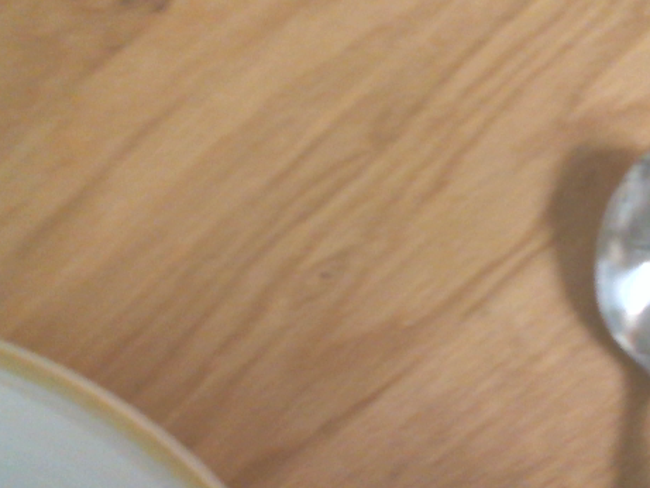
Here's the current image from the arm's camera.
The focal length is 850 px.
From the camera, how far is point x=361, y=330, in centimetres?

about 19.1 centimetres

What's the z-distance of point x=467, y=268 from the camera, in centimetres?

about 19.1 centimetres

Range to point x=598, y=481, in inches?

about 7.3 inches

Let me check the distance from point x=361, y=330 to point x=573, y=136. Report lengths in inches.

about 2.6 inches

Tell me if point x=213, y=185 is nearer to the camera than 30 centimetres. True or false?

true

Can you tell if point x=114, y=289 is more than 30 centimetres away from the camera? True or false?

false

